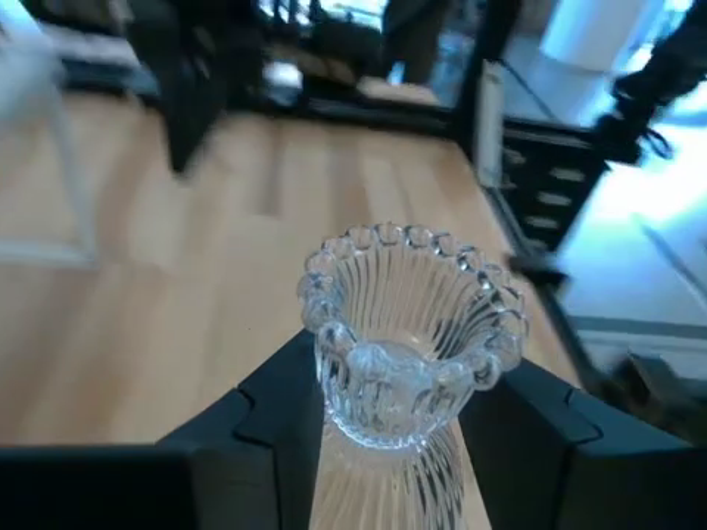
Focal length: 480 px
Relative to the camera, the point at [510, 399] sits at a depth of 7.5 cm.
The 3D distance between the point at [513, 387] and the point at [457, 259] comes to 2.7 cm.
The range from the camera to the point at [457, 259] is 9.2 cm.
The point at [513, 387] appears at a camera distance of 7.6 cm.
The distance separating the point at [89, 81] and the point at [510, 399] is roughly 67.1 cm.
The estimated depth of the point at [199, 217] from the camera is 44.2 cm.
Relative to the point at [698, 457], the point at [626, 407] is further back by 27.9 cm.
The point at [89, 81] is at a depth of 58.7 cm.
